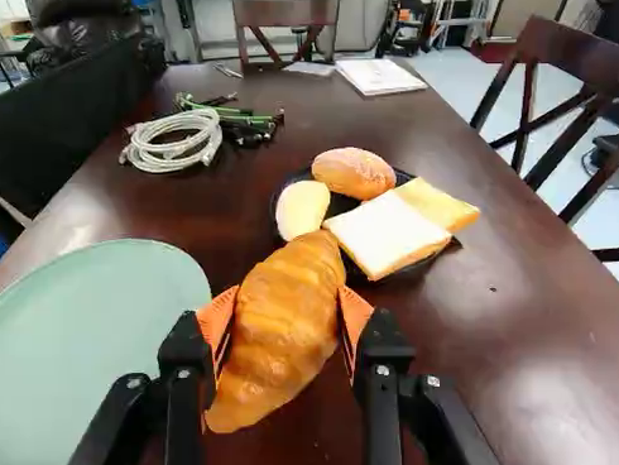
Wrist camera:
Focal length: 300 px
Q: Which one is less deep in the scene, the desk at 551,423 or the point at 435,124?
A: The desk at 551,423
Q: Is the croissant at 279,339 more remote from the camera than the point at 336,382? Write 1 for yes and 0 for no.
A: 0
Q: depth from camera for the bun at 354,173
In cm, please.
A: ~43.4 centimetres
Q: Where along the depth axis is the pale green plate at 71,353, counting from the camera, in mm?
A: ~278 millimetres
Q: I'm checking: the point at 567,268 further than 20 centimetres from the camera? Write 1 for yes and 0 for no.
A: 1
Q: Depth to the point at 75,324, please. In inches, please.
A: ~11.9 inches
